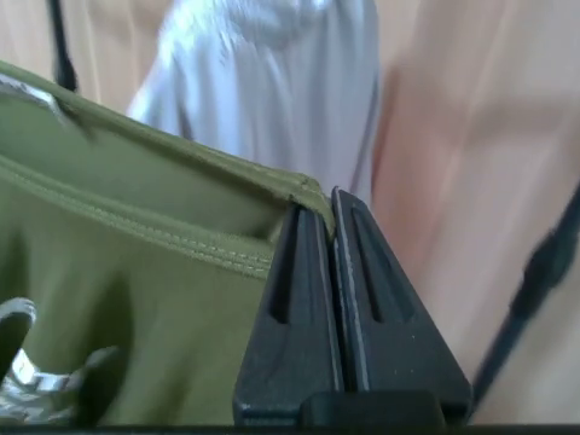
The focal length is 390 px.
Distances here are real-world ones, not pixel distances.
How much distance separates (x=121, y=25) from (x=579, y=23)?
753mm

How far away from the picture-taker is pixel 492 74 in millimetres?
551

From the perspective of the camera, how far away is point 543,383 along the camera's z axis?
0.701 m

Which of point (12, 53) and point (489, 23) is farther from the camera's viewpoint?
point (12, 53)

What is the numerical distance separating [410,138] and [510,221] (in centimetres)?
21.1

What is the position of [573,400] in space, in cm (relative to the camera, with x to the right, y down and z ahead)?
(51.6, 33.4, 69.1)

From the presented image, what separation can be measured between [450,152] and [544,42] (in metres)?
0.190

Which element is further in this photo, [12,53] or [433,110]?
[12,53]

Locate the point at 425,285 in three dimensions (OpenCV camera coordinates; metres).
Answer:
(0.259, 0.130, 0.736)

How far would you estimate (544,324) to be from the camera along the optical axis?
2.151ft

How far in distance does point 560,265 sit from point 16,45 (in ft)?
3.668

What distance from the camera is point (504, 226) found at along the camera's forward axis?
62.9 cm

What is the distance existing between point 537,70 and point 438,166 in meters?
0.189

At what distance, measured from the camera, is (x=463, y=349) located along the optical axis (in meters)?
0.751

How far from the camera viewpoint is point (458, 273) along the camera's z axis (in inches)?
27.42

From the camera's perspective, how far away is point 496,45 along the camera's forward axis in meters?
0.535

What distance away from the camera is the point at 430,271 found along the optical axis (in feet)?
2.354

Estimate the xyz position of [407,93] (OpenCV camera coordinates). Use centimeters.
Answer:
(18.6, -19.5, 61.0)

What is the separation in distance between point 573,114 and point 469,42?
17.5 cm

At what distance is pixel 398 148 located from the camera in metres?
0.652
